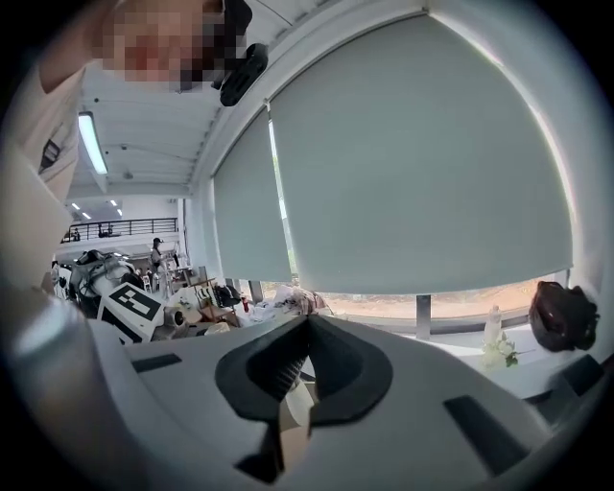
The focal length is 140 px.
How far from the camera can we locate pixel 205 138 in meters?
1.705

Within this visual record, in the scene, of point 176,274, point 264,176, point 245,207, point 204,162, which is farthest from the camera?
point 176,274

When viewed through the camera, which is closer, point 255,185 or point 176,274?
point 255,185

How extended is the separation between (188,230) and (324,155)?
4.282m

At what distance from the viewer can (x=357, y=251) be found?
2.629 feet

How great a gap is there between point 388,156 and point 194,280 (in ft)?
13.070

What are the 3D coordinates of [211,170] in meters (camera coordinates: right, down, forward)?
(-1.740, -1.320, 2.163)

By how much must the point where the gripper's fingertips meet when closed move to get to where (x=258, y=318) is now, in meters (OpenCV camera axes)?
(-0.479, 0.686, 1.177)

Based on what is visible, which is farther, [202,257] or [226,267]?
[202,257]

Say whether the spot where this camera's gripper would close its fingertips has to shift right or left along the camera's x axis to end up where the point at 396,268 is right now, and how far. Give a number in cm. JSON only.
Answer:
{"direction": "right", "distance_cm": 46.0}

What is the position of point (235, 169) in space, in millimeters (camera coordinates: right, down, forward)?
(-957, -978, 1671)

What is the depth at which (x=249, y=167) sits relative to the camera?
4.705ft

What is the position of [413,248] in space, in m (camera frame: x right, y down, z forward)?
(0.509, 0.026, 0.615)

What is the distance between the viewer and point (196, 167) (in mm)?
2148

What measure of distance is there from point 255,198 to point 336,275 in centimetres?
109.1

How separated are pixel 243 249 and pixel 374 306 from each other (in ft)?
4.872

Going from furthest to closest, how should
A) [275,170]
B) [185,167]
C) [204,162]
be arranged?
[185,167], [204,162], [275,170]

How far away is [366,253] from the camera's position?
0.767m

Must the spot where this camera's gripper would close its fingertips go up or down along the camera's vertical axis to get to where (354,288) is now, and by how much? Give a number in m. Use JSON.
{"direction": "down", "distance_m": 0.216}

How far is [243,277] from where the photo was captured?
5.636 feet

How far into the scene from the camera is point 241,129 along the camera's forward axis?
58.57 inches

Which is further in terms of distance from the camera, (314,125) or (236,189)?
(236,189)

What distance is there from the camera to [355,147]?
0.737 meters

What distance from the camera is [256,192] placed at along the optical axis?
1373 mm

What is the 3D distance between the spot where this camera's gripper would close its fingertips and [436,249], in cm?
74.6

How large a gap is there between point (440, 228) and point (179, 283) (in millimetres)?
4482

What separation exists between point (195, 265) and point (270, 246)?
3.063 metres
